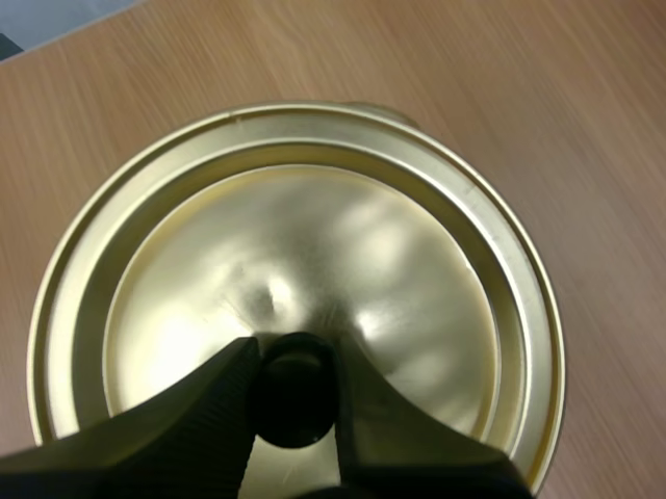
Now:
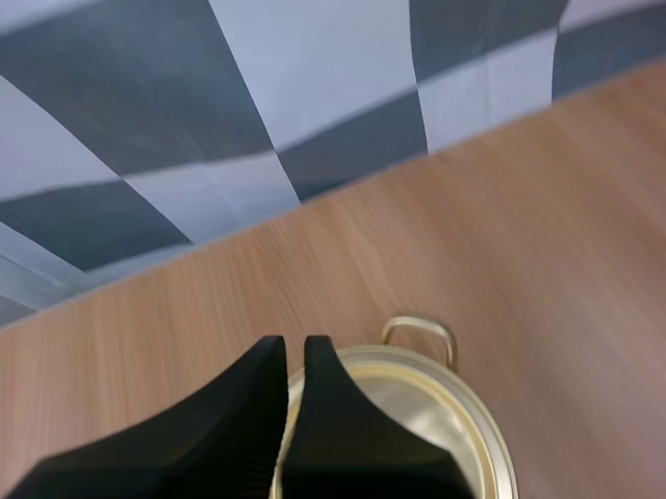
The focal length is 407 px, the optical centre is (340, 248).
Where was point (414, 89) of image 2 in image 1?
out of view
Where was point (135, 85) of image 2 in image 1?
out of view
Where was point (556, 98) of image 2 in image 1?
out of view
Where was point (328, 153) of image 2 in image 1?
out of view
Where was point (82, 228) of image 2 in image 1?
out of view
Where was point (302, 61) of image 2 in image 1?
out of view
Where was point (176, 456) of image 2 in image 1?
on the gripper
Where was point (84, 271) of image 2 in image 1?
out of view
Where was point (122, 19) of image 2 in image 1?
out of view
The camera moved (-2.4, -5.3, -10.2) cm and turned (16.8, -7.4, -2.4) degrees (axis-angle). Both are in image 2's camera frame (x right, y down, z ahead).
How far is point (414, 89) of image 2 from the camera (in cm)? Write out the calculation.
In image 1: out of view, so can't triangulate
Estimated depth: about 40.4 cm
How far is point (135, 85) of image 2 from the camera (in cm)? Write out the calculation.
In image 1: out of view, so can't triangulate
Estimated depth: about 32.5 cm
